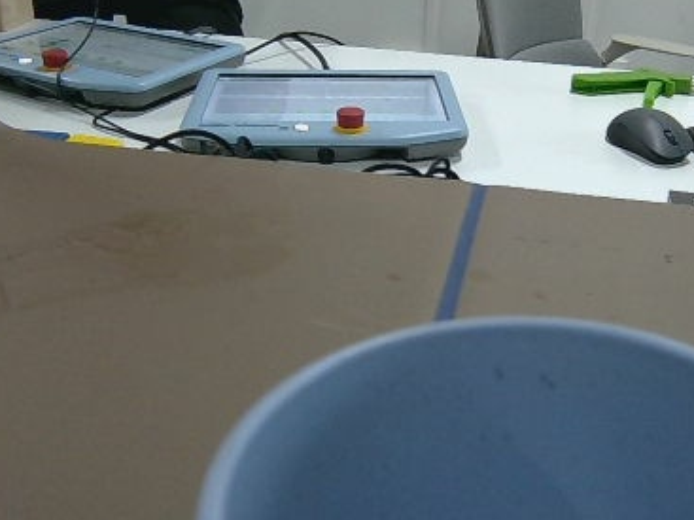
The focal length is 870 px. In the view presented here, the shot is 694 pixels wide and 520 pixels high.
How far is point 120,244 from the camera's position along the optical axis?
0.527m

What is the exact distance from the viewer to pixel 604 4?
7.775ft

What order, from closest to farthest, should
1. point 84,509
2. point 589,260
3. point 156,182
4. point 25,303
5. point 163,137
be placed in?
point 84,509 < point 25,303 < point 589,260 < point 156,182 < point 163,137

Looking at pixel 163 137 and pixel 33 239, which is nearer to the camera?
pixel 33 239

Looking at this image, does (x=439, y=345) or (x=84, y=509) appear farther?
(x=84, y=509)

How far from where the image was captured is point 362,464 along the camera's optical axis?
0.157 metres

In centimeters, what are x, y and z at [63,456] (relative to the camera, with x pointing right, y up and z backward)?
(-11.3, -7.8, -36.8)

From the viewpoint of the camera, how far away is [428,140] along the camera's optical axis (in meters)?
0.887

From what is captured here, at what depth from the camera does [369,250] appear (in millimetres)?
522

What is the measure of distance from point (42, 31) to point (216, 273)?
85.3cm

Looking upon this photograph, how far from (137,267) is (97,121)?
0.535m

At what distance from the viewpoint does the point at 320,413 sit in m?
0.150

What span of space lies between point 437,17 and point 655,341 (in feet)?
8.062

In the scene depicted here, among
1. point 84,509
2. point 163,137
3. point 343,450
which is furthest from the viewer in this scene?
point 163,137

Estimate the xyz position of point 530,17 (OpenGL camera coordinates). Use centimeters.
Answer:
(35.7, 47.3, -166.4)

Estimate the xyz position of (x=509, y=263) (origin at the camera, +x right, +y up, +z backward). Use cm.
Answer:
(9.6, -0.2, -50.9)

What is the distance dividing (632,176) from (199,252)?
1.725 ft

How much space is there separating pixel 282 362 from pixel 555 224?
0.220 m

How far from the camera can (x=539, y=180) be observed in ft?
2.826

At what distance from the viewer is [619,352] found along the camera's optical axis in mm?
156

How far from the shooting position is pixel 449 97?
0.983 metres

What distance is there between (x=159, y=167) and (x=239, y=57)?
0.540 meters
